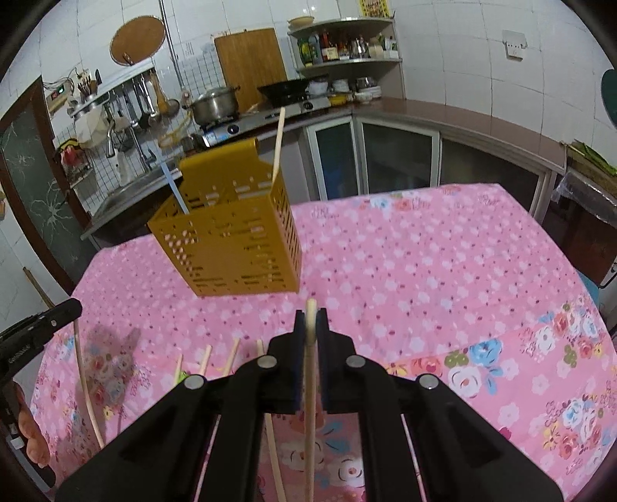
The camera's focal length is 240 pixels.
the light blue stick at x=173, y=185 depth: 0.268 m
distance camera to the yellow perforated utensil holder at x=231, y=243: 0.239 m
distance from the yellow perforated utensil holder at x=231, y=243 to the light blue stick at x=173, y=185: 0.129 m
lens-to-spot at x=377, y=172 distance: 1.308 m
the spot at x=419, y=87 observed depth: 1.191 m
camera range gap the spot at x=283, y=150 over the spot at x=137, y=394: 0.951 m
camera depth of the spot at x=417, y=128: 0.869 m
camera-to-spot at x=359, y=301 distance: 0.257 m
